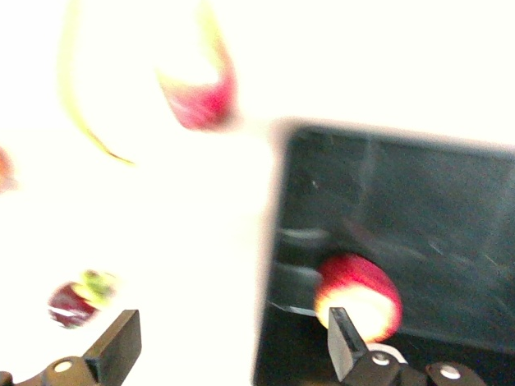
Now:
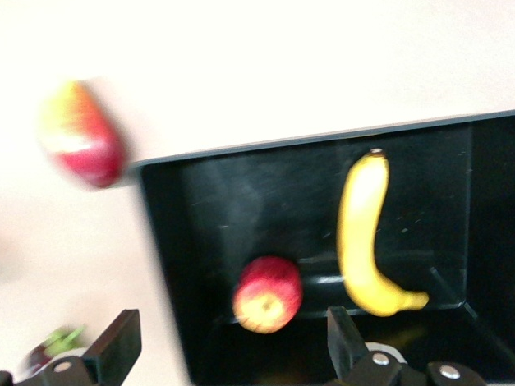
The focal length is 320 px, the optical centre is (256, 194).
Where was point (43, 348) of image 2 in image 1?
[71, 287]
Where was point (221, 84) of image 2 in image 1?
[383, 40]
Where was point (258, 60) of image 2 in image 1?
[443, 22]
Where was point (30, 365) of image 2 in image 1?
[54, 301]
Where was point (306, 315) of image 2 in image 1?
hidden
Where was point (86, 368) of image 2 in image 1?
on the gripper
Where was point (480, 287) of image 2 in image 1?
out of view
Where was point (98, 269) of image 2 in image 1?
[151, 217]
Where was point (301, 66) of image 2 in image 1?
[494, 46]
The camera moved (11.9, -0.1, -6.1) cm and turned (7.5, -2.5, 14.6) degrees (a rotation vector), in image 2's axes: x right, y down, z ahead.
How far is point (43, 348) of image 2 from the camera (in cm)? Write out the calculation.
Same point in image 1: (71, 287)
Lens distortion: small
Corrected for the turn = (71, 287) rotated by (-7.5, 2.5, -14.6) degrees = (115, 376)
Shift in x = 115 - 43 = 72 px
Pixels from centre = 115 - 256 = -141 px
Depth = (focal length * move right - pixels from centre * move ahead) / shift = (320 * 11.9 - (-141) * (-6.1)) / 72 = (3808 - 860.1) / 72 = 2947.9 / 72 = 40.9 cm
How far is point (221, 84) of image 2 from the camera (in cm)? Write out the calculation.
Same point in image 1: (383, 40)
Lens distortion: small
Corrected for the turn = (383, 40) rotated by (-7.5, 2.5, -14.6) degrees = (355, 60)
Shift in x = 355 - 221 = 134 px
Pixels from centre = 355 - 256 = 99 px
Depth = (focal length * move right - pixels from centre * move ahead) / shift = (320 * 11.9 - 99 * (-6.1)) / 134 = (3808 - (-603.9)) / 134 = 4411.9 / 134 = 32.9 cm
